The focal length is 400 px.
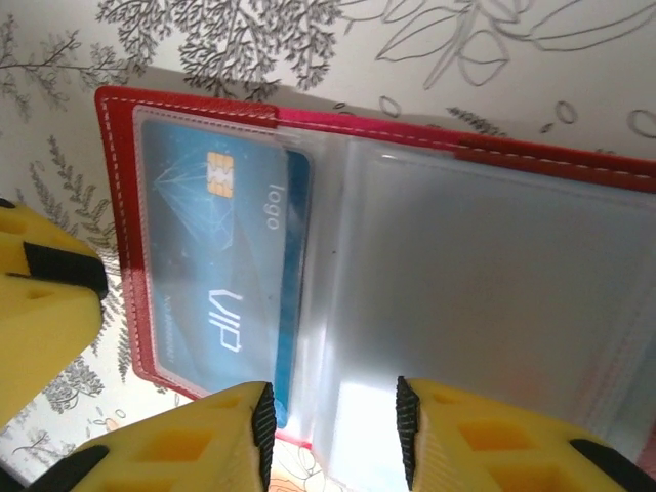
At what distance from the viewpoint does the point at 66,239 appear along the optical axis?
12.5 centimetres

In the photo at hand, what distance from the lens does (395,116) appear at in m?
0.089

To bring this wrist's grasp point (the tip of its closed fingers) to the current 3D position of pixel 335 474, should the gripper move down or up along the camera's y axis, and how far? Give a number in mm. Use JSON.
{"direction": "down", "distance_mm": 40}

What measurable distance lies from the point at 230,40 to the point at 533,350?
105mm

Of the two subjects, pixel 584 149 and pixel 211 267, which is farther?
pixel 211 267

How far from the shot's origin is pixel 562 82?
0.074 meters

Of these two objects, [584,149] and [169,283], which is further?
[169,283]

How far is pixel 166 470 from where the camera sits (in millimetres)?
58

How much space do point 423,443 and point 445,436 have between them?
0.035 feet

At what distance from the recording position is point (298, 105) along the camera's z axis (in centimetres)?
9.8

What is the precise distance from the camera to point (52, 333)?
0.324 ft

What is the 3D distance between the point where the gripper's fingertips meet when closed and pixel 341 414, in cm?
2.8

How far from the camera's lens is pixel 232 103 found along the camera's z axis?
0.327ft

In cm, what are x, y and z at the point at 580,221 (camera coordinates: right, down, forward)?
(5.0, -0.5, 7.9)

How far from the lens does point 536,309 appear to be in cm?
8.8

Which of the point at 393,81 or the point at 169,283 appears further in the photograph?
the point at 169,283

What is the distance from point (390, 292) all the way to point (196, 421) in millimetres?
51

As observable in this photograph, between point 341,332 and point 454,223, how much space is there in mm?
39

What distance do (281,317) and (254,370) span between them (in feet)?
0.077

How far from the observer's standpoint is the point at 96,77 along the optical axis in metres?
0.126

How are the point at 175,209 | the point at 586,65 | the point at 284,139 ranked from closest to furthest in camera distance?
the point at 586,65 → the point at 284,139 → the point at 175,209

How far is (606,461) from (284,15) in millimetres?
105

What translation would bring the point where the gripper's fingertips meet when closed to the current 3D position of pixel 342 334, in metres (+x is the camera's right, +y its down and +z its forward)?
(0.002, -0.013, 0.009)

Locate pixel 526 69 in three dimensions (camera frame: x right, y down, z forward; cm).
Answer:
(3.7, -3.4, 7.5)

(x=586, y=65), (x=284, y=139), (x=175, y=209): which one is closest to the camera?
(x=586, y=65)

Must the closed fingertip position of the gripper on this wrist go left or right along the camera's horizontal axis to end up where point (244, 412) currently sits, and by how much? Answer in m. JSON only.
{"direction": "left", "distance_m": 0.017}

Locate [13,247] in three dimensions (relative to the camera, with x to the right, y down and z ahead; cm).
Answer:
(-9.2, 0.1, 11.4)
